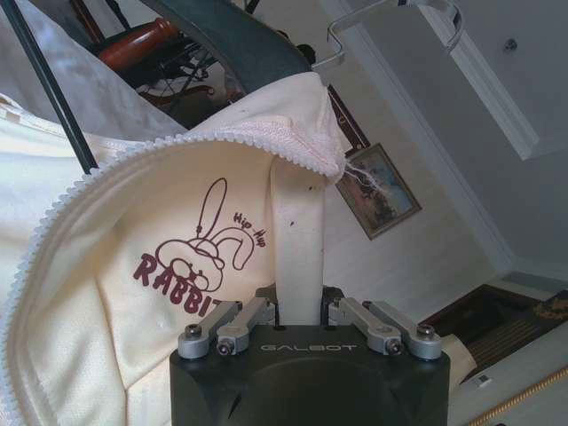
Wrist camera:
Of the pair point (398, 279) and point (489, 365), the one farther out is point (398, 279).
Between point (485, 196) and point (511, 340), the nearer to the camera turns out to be point (511, 340).
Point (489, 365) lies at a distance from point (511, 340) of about 0.26m.
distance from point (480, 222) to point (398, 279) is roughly 1.00m
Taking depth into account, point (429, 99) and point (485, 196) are 1.06m apart.
